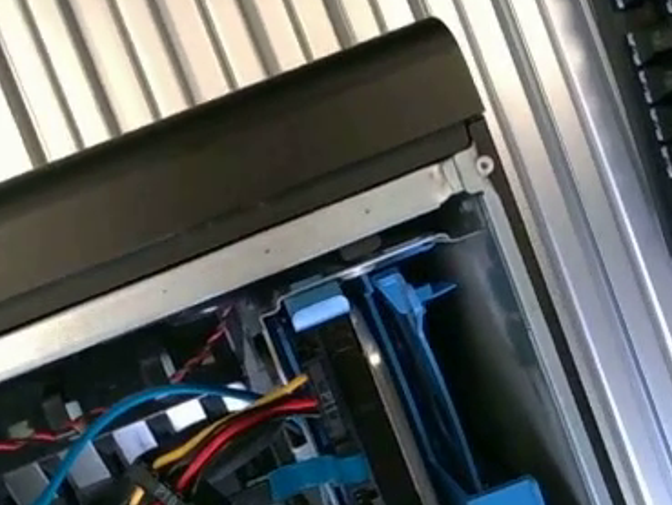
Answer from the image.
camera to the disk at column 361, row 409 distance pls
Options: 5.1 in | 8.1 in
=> 8.1 in
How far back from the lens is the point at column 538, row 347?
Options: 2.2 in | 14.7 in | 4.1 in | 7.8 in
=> 7.8 in
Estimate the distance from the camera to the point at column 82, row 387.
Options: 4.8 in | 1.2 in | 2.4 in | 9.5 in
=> 9.5 in
